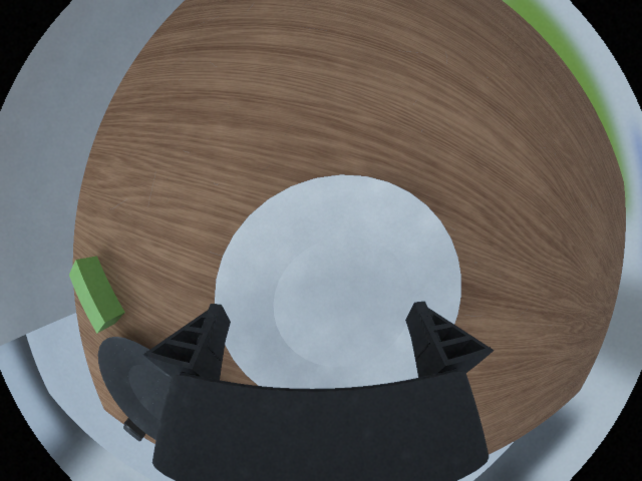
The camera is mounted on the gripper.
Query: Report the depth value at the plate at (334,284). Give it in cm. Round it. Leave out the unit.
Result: 16
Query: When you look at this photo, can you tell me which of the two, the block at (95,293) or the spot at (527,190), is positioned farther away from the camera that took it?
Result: spot at (527,190)
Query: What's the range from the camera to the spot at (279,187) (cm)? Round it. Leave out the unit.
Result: 15
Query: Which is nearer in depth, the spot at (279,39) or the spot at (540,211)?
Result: spot at (279,39)
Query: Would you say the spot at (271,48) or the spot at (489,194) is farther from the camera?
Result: spot at (489,194)
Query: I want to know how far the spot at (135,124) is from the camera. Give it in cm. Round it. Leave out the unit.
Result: 14
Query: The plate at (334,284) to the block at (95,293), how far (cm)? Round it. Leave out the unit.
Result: 23
